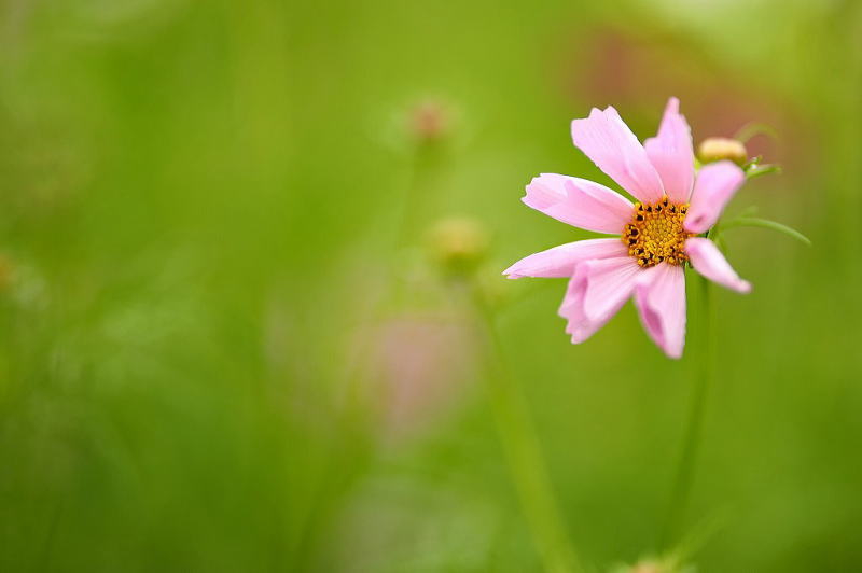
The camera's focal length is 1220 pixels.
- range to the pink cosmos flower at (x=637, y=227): 28.2cm
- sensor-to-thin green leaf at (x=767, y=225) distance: 25.8cm
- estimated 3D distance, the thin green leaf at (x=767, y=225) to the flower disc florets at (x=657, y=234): 2.7cm
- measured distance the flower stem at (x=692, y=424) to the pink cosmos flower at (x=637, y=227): 4.9cm
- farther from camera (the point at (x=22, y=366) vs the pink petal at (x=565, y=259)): the point at (x=22, y=366)
